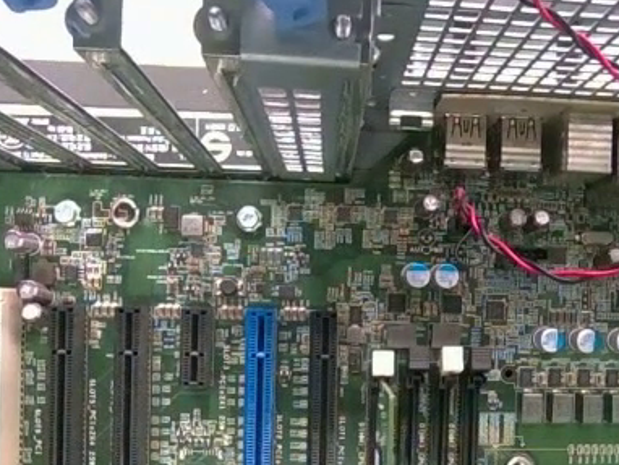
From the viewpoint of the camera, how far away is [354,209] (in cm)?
21.7

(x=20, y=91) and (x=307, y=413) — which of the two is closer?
(x=20, y=91)

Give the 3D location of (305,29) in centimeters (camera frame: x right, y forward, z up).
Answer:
(0.0, 10.8, 3.3)

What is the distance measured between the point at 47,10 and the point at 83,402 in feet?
0.456

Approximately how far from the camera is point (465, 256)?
21.4 cm

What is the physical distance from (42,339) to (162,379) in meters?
0.041

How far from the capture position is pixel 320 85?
0.392 ft

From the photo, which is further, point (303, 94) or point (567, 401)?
point (567, 401)

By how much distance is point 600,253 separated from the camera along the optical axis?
20.8cm

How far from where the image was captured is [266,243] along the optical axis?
21.6cm

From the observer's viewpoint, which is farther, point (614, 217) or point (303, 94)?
point (614, 217)

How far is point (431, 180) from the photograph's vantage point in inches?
8.52

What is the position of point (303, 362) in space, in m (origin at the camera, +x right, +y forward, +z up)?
(-0.002, 0.211, -0.043)

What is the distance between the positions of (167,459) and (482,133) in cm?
14.7

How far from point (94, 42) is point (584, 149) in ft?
0.460

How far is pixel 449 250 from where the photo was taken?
214mm

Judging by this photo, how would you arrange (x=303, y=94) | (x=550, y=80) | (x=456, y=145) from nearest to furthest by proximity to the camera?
1. (x=303, y=94)
2. (x=550, y=80)
3. (x=456, y=145)

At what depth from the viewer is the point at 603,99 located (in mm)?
182

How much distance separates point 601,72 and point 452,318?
90 millimetres

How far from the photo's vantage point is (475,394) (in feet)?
0.668

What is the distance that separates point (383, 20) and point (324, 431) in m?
0.130

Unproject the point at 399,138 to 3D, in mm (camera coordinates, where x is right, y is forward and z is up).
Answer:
(30, 216, 31)

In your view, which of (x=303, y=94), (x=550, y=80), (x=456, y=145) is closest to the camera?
(x=303, y=94)
